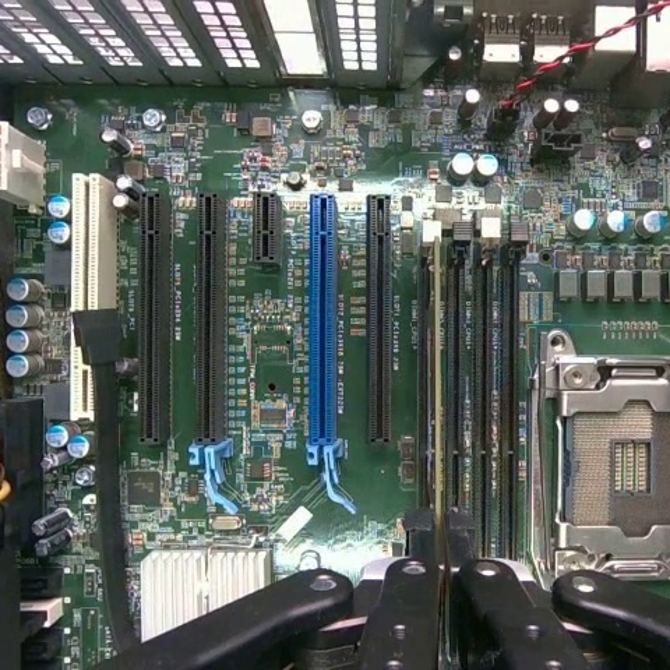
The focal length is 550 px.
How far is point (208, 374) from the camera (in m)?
0.20
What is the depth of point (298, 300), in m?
0.20
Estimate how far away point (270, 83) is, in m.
0.20
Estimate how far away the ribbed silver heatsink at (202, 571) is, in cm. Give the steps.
True size ≈ 4.4 cm
Edge pixels: (140, 599), (257, 547)
Size in pixels = √((257 - 140)² + (599 - 547)²) = 128 px
Depth = focal length × true size / size in pixels = 550 × 4.4 / 128 = 18.9 cm
